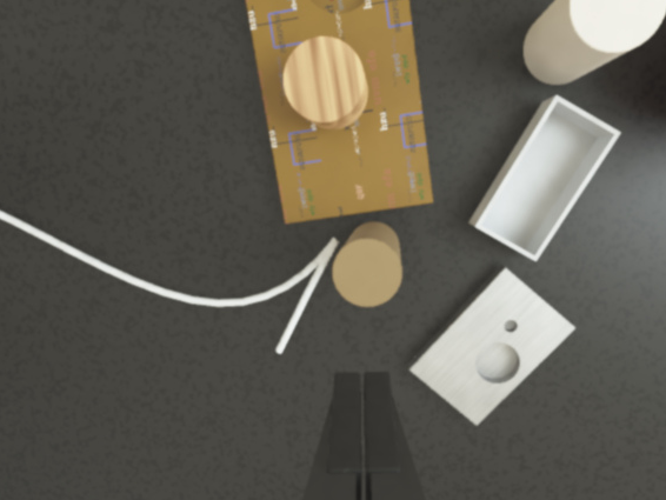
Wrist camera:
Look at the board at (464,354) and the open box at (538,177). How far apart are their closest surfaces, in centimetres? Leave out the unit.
1.3

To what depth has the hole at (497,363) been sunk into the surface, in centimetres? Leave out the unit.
0.8

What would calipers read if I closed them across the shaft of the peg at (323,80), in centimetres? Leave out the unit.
4.4

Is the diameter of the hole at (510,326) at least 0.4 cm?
yes

